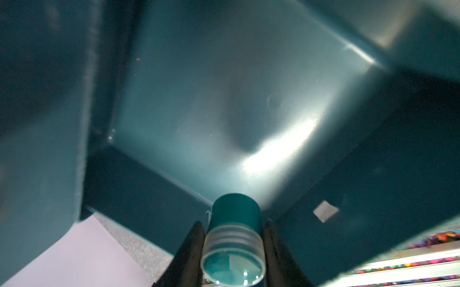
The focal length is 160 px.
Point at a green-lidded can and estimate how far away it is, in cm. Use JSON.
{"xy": [233, 255], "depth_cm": 6.5}
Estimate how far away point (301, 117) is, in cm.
12.5
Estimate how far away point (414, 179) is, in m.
0.08
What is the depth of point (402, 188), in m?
0.08
